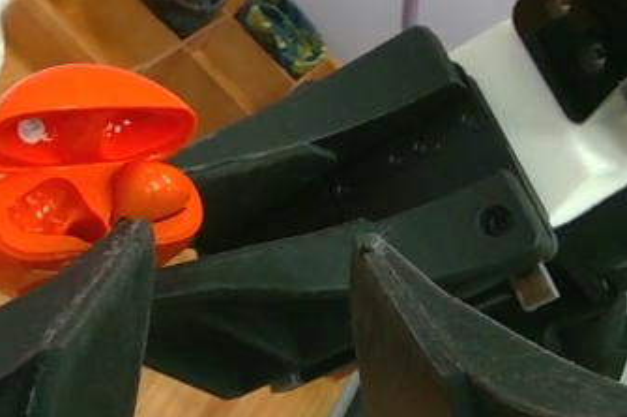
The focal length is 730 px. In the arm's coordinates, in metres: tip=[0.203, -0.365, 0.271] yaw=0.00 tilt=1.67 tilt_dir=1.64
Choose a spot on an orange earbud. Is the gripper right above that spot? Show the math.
Orange earbud: at (152, 189)
Where the gripper would land: (179, 303)
Gap right in the picture ≈ -0.019 m
Gap up in the picture ≈ 0.011 m
Picture right, in the arm's axes = (cos(yaw), sin(yaw)) = (cos(0.00), sin(0.00)) = (1.000, 0.000)
Picture up, in the arm's axes = (-sin(yaw), cos(yaw)) = (0.000, 1.000)
Move = gap right × picture right + gap up × picture up = -0.019 × (1.000, 0.000) + 0.011 × (0.000, 1.000) = (-0.019, 0.011) m
Goal = tip + move = (0.203, -0.365) + (-0.019, 0.011) = (0.184, -0.354) m
Distance to move = √((-0.019)² + 0.011²) = 0.022 m
Lined up (within 0.02 m)? 0.022 ≥ 0.02, so no
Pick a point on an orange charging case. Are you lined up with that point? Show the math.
Orange charging case: at (77, 139)
Where the gripper would land: (179, 303)
Gap right in the picture ≈ -0.036 m
Gap up in the picture ≈ 0.017 m
Picture right, in the arm's axes = (cos(yaw), sin(yaw)) = (cos(0.00), sin(0.00)) = (1.000, 0.000)
Picture up, in the arm's axes = (-sin(yaw), cos(yaw)) = (0.000, 1.000)
Move = gap right × picture right + gap up × picture up = -0.036 × (1.000, 0.000) + 0.017 × (0.000, 1.000) = (-0.036, 0.017) m
Goal = tip + move = (0.203, -0.365) + (-0.036, 0.017) = (0.167, -0.348) m
Distance to move = √((-0.036)² + 0.017²) = 0.040 m
Lined up (within 0.02 m)? 0.040 ≥ 0.02, so no
